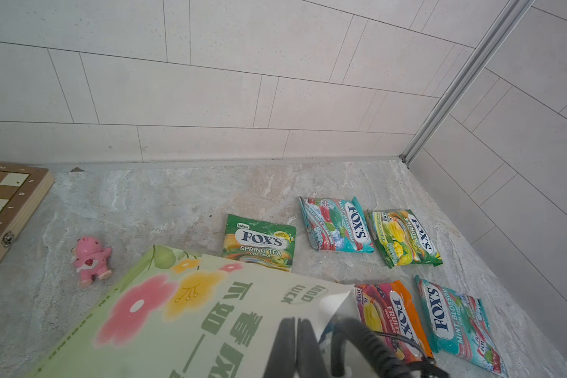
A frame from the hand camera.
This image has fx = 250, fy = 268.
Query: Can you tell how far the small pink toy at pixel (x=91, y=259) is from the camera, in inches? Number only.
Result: 13.8
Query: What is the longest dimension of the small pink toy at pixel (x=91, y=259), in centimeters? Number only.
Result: 6.2
